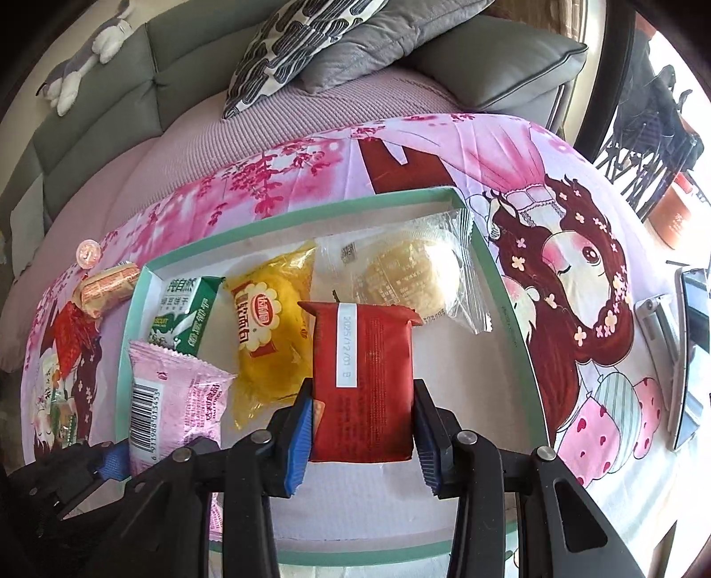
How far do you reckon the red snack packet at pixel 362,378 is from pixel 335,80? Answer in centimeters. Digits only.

47.3

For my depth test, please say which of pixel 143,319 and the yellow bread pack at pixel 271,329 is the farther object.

pixel 143,319

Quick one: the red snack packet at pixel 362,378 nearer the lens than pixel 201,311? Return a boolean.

True

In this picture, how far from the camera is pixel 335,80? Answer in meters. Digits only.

0.330

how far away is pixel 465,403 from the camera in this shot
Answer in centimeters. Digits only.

14.9

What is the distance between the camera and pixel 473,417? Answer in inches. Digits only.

5.7

